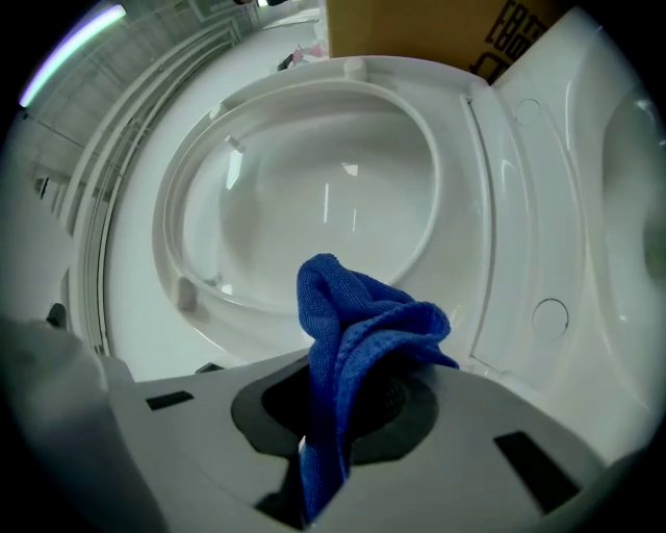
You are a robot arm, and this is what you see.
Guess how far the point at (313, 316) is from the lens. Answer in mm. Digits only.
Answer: 85
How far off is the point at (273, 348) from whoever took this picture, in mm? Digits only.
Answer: 144
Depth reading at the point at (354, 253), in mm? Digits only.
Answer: 186
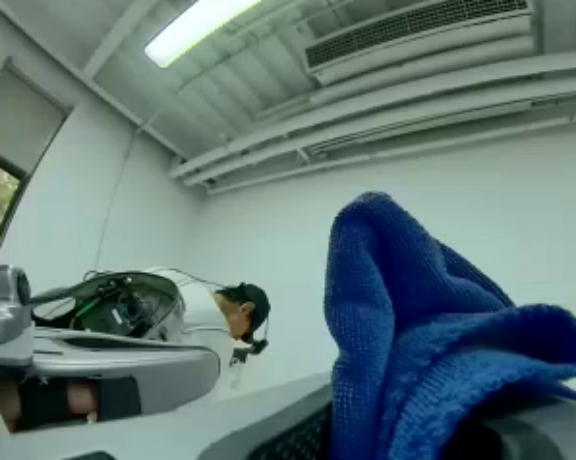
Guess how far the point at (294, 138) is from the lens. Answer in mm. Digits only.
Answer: 2288
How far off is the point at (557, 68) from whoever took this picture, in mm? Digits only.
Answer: 996
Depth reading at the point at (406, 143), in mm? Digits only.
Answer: 1948
